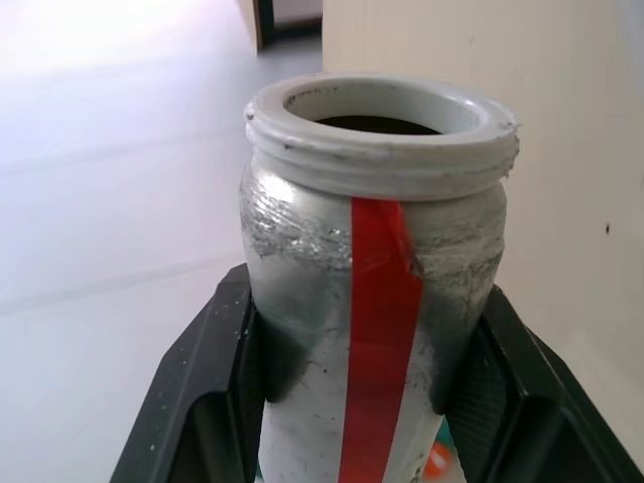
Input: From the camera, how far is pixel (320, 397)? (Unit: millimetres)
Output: The camera is 70mm from pixel (320, 397).
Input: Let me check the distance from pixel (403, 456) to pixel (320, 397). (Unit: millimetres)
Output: Somewhere around 26mm.
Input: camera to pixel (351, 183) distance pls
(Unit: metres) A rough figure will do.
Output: Its depth is about 0.05m.
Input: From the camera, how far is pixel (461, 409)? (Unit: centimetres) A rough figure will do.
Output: I'd estimate 8cm.
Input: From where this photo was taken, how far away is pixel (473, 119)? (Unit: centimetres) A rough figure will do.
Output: It's roughly 7cm from the lens.
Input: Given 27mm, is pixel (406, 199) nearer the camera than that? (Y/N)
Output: N
